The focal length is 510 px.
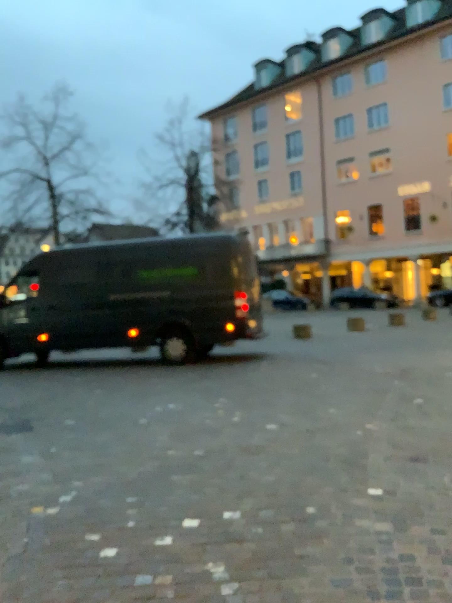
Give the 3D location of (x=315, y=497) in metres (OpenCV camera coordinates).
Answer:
(0.60, 1.33, 3.35)

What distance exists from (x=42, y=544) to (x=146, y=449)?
68.4 inches

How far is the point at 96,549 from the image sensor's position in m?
2.84

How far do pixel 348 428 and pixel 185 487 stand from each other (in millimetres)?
1893

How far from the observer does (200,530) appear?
300cm

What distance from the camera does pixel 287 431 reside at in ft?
16.2

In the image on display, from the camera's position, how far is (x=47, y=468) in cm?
436

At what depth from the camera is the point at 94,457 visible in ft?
15.0

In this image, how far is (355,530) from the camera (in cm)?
286

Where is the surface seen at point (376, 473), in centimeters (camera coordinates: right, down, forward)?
(110, 130, 370)

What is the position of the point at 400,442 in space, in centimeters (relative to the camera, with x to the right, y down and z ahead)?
(150, 127, 436)

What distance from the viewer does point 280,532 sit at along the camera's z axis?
289 centimetres

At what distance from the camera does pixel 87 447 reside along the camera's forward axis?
4.86 meters

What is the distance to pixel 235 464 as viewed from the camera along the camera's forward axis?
412 cm
